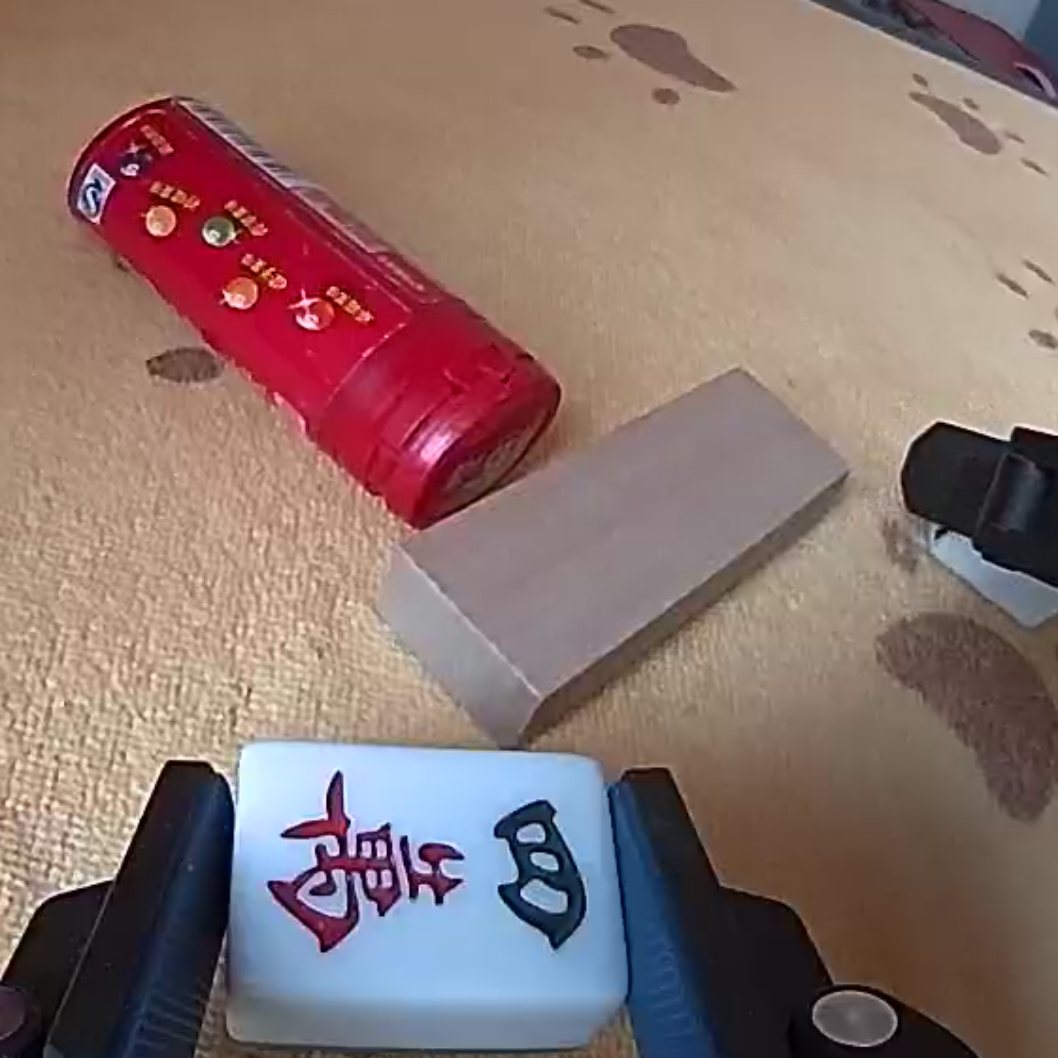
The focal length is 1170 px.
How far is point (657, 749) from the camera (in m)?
0.16
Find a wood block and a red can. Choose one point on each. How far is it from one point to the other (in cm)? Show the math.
Wood block: at (570, 570), depth ≈ 16.3 cm
Red can: at (402, 383), depth ≈ 16.5 cm
Difference in the image plane ≈ 3.6 cm
Depth difference = 16.5 - 16.3 = 0.2 cm
Distance = √(difference in the image plane² + depth difference²) = √(3.6² + 0.2²) = 3.6 cm
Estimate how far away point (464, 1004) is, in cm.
10.0
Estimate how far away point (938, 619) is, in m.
0.20
